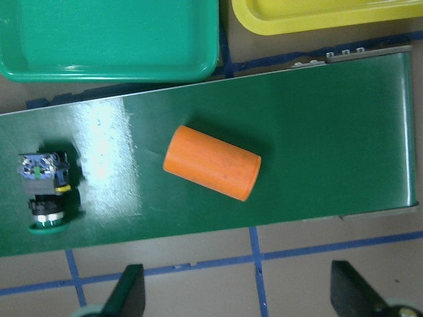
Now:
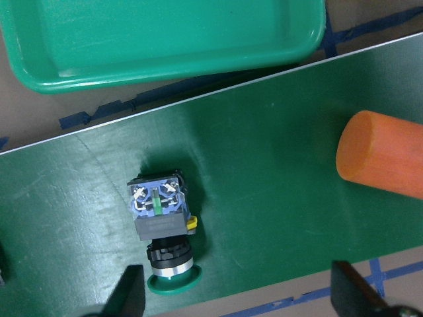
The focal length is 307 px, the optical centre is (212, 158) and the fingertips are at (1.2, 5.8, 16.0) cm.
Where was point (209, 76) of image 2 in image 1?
[137, 83]
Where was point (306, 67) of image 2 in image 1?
[184, 87]
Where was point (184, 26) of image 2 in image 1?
[120, 45]
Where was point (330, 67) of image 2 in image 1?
[196, 89]
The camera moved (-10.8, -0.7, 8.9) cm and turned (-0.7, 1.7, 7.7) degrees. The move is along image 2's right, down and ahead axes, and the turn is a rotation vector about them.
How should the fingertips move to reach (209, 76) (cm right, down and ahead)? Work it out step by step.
Same point in image 1: (137, 83)
Lens distortion: small
Corrected for the turn = (137, 83) rotated by (0.7, -1.7, -7.7) degrees = (117, 90)
Parallax in x = 117 - 209 = -92 px
Pixels from centre = 117 - 212 = -95 px
Depth = (focal length * move right - pixels from centre * move ahead) / parallax = (307 * (-10.8) - (-95) * 8.9) / (-92) = (-3315.6 - (-845.5)) / (-92) = -2470.1 / (-92) = 26.8 cm
Right of the camera = (x - centre x) * depth / focal length = (209 - 212) * 26.8 / 307 = -0.3 cm
Down from the camera = (y - centre y) * depth / focal length = (76 - 158) * 26.8 / 307 = -7.2 cm
Offset = (right, down, depth) - fingertips = (-0.3, -7.2, 26.8) - (1.2, 5.8, 16.0) = (-1.5, -13.0, 10.8) cm
Would the fingertips close on that exact spot? no
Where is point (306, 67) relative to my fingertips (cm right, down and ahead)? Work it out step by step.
Same point in image 1: (184, 87)
Lens distortion: small
Corrected for the turn = (184, 87) rotated by (0.7, -1.7, -7.7) degrees = (165, 88)
Parallax in x = 165 - 306 = -141 px
Pixels from centre = 165 - 212 = -47 px
Depth = (focal length * move right - pixels from centre * move ahead) / parallax = (307 * (-10.8) - (-47) * 8.9) / (-141) = (-3315.6 - (-418.3)) / (-141) = -2897.3 / (-141) = 20.5 cm
Right of the camera = (x - centre x) * depth / focal length = (306 - 212) * 20.5 / 307 = 6.3 cm
Down from the camera = (y - centre y) * depth / focal length = (67 - 158) * 20.5 / 307 = -6.1 cm
Offset = (right, down, depth) - fingertips = (6.3, -6.1, 20.5) - (1.2, 5.8, 16.0) = (5.1, -11.9, 4.5) cm
Would the fingertips close on that exact spot? no
